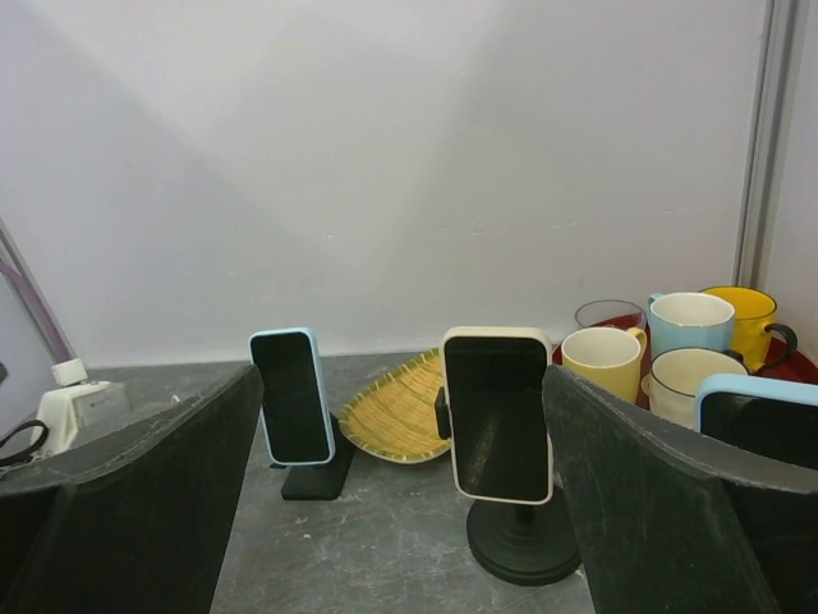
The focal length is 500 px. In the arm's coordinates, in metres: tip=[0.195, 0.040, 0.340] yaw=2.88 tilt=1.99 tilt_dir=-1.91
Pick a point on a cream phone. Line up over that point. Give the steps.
Cream phone: pixel (492, 365)
Spot straight below the gripper: below the image
Offset right in the image ~ 0.041 m
Offset up in the image ~ 0.166 m
Image right, in the arm's axes = (cos(yaw), sin(yaw)) = (cos(2.88), sin(2.88)) = (-0.966, 0.259)
Image up, in the arm's axes = (-sin(yaw), cos(yaw)) = (-0.259, -0.966)
Move = offset right * image right + offset up * image up = 0.041 * (-0.966, 0.259) + 0.166 * (-0.259, -0.966) = (-0.083, -0.150) m
New position = tip + move = (0.195, 0.040) + (-0.083, -0.150) = (0.112, -0.110) m
Length of the move = sqrt((-0.083)**2 + (-0.150)**2) = 0.171 m
Lined up to begin with (within 0.02 m)? 0.171 >= 0.02, so no
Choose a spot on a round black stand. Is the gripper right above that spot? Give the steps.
Round black stand: pixel (524, 544)
Spot straight below the gripper: below the image
Offset right in the image ~ 0.052 m
Offset up in the image ~ 0.186 m
Image right, in the arm's axes = (cos(yaw), sin(yaw)) = (cos(2.88), sin(2.88)) = (-0.966, 0.259)
Image up, in the arm's axes = (-sin(yaw), cos(yaw)) = (-0.259, -0.966)
Move = offset right * image right + offset up * image up = 0.052 * (-0.966, 0.259) + 0.186 * (-0.259, -0.966) = (-0.098, -0.166) m
New position = tip + move = (0.195, 0.040) + (-0.098, -0.166) = (0.097, -0.126) m
Length of the move = sqrt((-0.098)**2 + (-0.166)**2) = 0.193 m
Lined up (within 0.02 m)? 0.193 >= 0.02, so no
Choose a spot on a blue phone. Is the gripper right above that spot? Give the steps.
Blue phone: pixel (297, 422)
Spot straight below the gripper: below the image
Offset right in the image ~ -0.160 m
Offset up in the image ~ 0.307 m
Image right, in the arm's axes = (cos(yaw), sin(yaw)) = (cos(2.88), sin(2.88)) = (-0.966, 0.259)
Image up, in the arm's axes = (-sin(yaw), cos(yaw)) = (-0.259, -0.966)
Move = offset right * image right + offset up * image up = -0.160 * (-0.966, 0.259) + 0.307 * (-0.259, -0.966) = (0.075, -0.338) m
New position = tip + move = (0.195, 0.040) + (0.075, -0.338) = (0.270, -0.298) m
Length of the move = sqrt(0.075**2 + (-0.338)**2) = 0.346 m
Lined up (within 0.02 m)? 0.346 >= 0.02, so no
